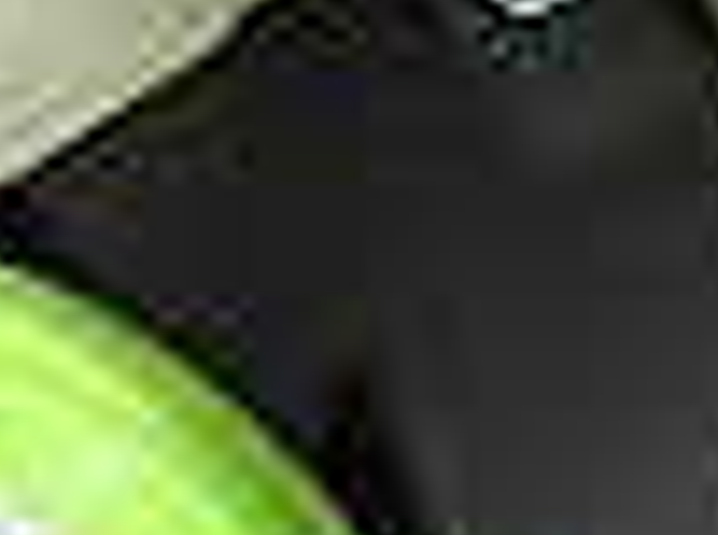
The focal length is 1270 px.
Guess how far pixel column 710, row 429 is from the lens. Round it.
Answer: 20 inches
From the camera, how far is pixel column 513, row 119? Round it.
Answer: 22 inches
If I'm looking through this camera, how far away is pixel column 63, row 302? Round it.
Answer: 5 inches
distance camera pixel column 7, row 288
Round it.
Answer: 5 inches
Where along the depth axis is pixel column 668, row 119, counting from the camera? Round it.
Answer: 21 inches
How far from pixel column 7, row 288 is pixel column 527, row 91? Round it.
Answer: 18 inches
